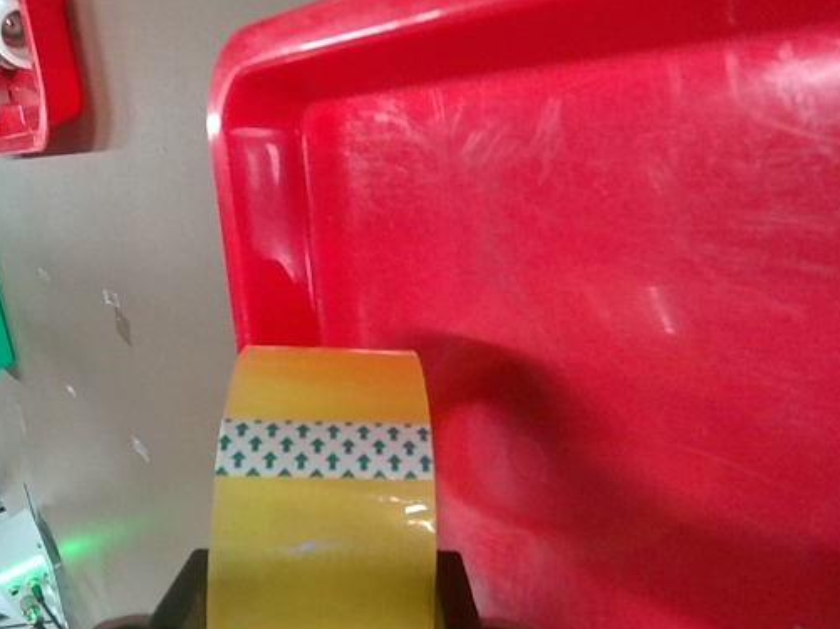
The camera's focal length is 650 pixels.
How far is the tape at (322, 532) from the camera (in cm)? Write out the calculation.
Physical span ≈ 4.6 cm
Edges: (210, 548), (436, 548)
Span in the image = 436 - 210 = 226 px
Distance = focal length × physical span / span in the image = 650 × 4.6 / 226 = 13.2 cm
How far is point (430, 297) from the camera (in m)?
0.22
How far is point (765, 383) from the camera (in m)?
0.14
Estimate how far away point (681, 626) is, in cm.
17.5
